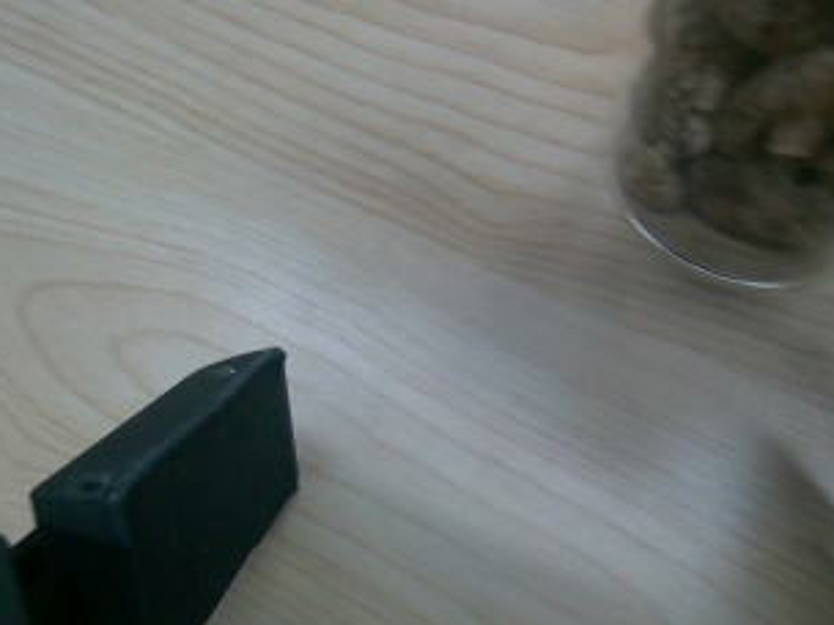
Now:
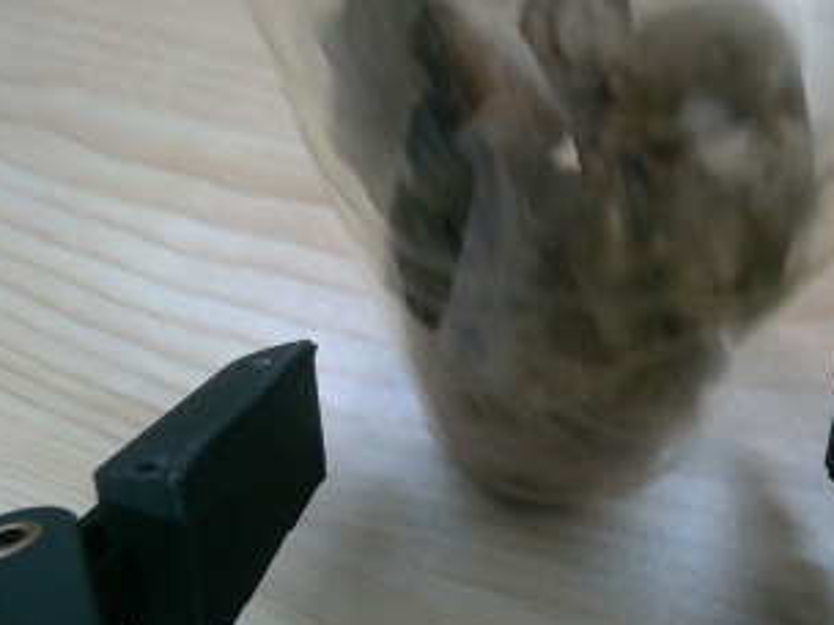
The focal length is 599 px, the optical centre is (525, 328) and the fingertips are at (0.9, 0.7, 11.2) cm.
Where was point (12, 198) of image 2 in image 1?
out of view
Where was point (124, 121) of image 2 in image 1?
out of view
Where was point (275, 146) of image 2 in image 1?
out of view
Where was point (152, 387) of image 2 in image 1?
[357, 155]
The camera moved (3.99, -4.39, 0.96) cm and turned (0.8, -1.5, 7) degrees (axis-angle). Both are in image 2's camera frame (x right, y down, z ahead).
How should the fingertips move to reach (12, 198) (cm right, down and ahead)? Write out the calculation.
Match in image 1: out of view, so can't triangulate
Depth ≈ 15.0 cm
Right of the camera ≈ -13.0 cm
Down from the camera ≈ -3.3 cm
Offset = (right, down, depth) - fingertips = (-13.0, -3.3, 15.0) - (0.9, 0.7, 11.2) = (-13.9, -4.0, 3.8) cm
Between the fingers? no
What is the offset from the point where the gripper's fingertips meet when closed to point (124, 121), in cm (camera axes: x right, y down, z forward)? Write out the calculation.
Match in image 1: out of view, so can't triangulate
Depth ≈ 16.4 cm
Right of the camera = (x - centre x) × depth / focal length = (124 - 525) × 16.4 / 599 = -11.0 cm
Down from the camera = (y - centre y) × depth / focal length = (121 - 328) × 16.4 / 599 = -5.7 cm
Offset = (right, down, depth) - fingertips = (-11.0, -5.7, 16.4) - (0.9, 0.7, 11.2) = (-11.9, -6.4, 5.2) cm
Between the fingers? no
